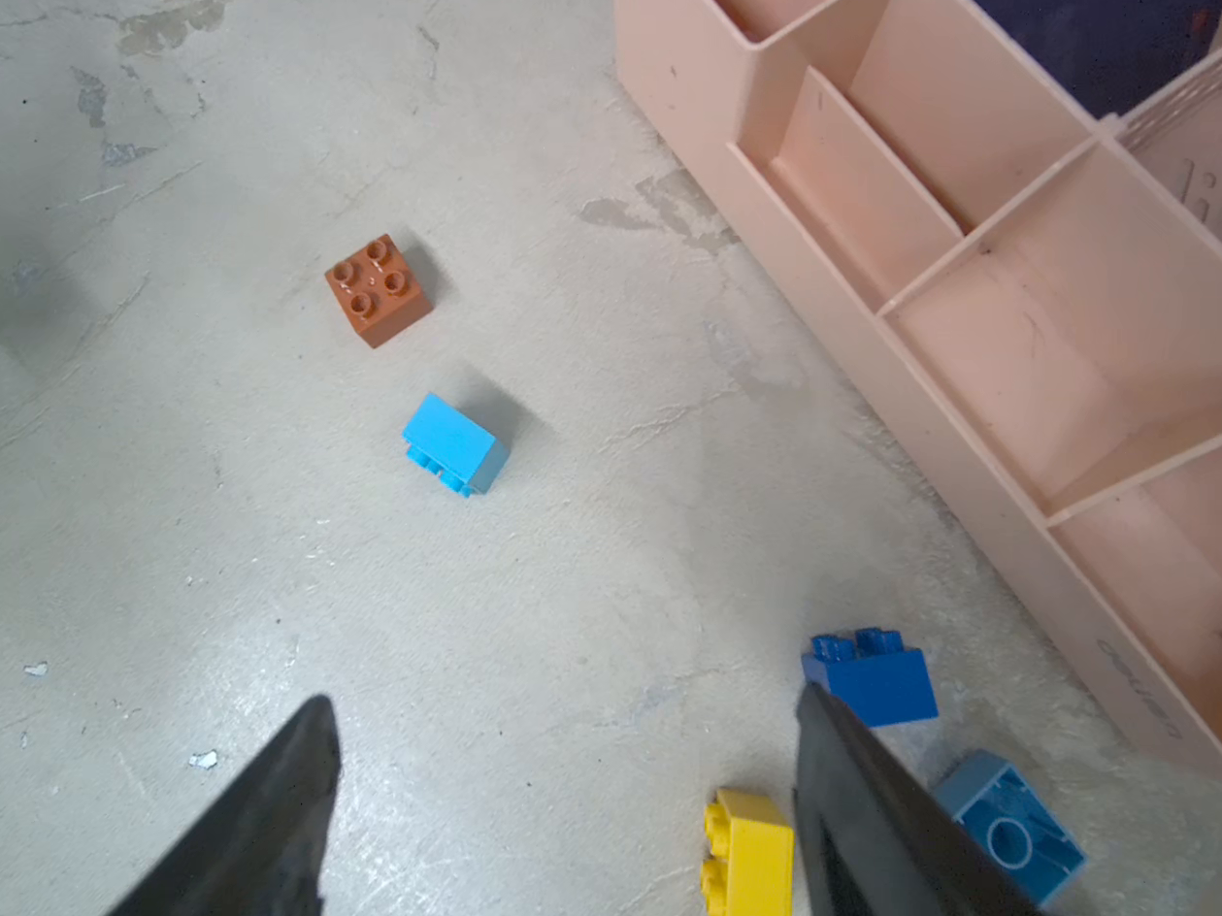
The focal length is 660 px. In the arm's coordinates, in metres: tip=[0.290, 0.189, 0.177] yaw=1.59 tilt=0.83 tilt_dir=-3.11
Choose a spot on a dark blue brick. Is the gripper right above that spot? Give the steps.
Dark blue brick: pixel (872, 677)
Going straight down, the gripper lands at: (578, 687)
Offset right in the picture ≈ 0.094 m
Offset up in the picture ≈ 0.005 m
Picture right, in the arm's axes = (cos(yaw), sin(yaw)) = (cos(1.59), sin(1.59)) = (-0.019, 1.000)
Picture up, in the arm's axes = (-sin(yaw), cos(yaw)) = (-1.000, -0.019)
Move = offset right · picture right + offset up · picture up = 0.094 · (-0.019, 1.000) + 0.005 · (-1.000, -0.019) = (-0.007, 0.094) m
New position = tip + move = (0.290, 0.189) + (-0.007, 0.094) = (0.283, 0.283) m
Distance to move = √((-0.007)² + 0.094²) = 0.094 m
Lined up (within 0.02 m)? 0.094 ≥ 0.02, so no
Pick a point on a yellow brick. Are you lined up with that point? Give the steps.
Yellow brick: pixel (751, 870)
Going straight down, the gripper lands at: (578, 687)
Offset right in the picture ≈ 0.053 m
Offset up in the picture ≈ -0.046 m
Picture right, in the arm's axes = (cos(yaw), sin(yaw)) = (cos(1.59), sin(1.59)) = (-0.019, 1.000)
Picture up, in the arm's axes = (-sin(yaw), cos(yaw)) = (-1.000, -0.019)
Move = offset right · picture right + offset up · picture up = 0.053 · (-0.019, 1.000) + (-0.046) · (-1.000, -0.019) = (0.045, 0.054) m
New position = tip + move = (0.290, 0.189) + (0.045, 0.054) = (0.335, 0.243) m
Distance to move = √(0.045² + 0.054²) = 0.070 m
Lined up (within 0.02 m)? 0.070 ≥ 0.02, so no
